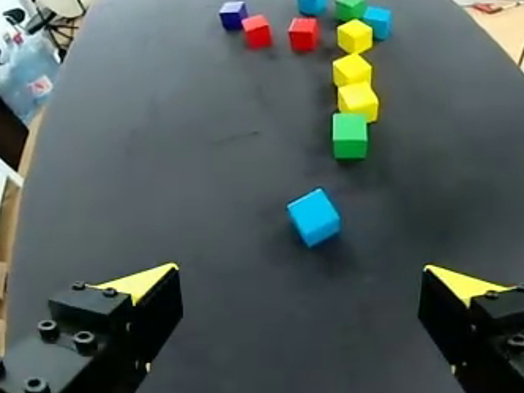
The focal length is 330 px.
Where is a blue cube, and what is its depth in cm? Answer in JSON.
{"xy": [313, 213], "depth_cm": 25.0}
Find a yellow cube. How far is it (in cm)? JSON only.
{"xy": [355, 98], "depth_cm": 31.1}
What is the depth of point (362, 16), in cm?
43.4
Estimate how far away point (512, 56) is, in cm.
147.3
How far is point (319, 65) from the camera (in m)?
0.390
